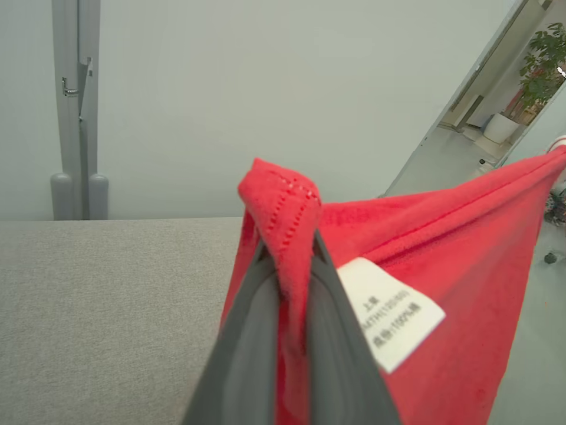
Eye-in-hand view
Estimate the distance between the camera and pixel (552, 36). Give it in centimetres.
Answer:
315.1
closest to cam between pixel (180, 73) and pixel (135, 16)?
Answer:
pixel (135, 16)
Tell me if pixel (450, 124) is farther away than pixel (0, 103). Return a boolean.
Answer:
True
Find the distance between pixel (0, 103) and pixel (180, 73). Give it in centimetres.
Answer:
28.8
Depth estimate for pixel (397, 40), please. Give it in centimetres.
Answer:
65.7
